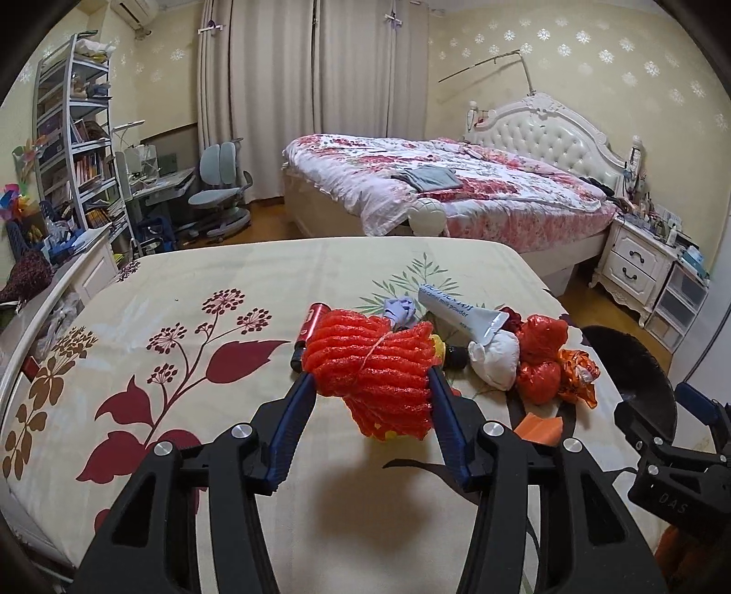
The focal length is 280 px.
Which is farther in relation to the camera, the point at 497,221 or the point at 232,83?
the point at 232,83

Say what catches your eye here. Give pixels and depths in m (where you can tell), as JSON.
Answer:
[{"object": "white wad", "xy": [495, 363], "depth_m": 0.206}, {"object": "white tube", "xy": [457, 310], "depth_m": 0.245}, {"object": "red lighter", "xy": [310, 326]}, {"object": "desk chair", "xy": [219, 183], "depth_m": 2.034}, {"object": "red foam net", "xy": [372, 369]}]

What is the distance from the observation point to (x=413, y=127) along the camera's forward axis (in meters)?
2.782

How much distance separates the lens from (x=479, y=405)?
0.205 meters

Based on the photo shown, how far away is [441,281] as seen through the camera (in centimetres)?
35.0

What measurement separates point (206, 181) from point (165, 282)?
7.358 feet

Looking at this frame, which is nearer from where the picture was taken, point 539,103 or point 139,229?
point 139,229

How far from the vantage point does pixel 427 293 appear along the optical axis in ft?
0.890

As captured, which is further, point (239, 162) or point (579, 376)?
point (239, 162)

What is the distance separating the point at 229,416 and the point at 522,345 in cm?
24.8

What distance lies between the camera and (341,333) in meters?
0.124

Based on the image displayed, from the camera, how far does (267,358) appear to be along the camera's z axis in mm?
244

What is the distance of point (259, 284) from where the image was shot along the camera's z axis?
1.135ft

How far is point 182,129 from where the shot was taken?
1833mm

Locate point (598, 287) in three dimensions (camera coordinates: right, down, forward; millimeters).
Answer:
(1682, -145, 1523)

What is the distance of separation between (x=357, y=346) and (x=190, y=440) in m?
0.169

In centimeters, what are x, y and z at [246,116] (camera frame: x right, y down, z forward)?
(-113.6, -179.9, 201.5)

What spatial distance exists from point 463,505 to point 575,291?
188.7 centimetres
